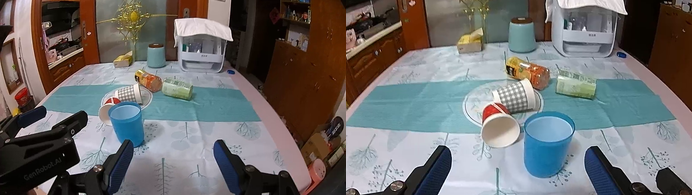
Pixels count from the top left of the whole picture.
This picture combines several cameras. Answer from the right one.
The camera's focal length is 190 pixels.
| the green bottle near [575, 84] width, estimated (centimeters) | 6.2 |
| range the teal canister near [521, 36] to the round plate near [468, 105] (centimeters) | 38.9 |
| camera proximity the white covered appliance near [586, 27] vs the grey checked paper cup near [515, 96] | grey checked paper cup |
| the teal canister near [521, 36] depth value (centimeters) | 70.8 |
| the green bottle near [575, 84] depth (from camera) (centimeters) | 45.2 |
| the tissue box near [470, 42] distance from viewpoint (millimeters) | 743 |
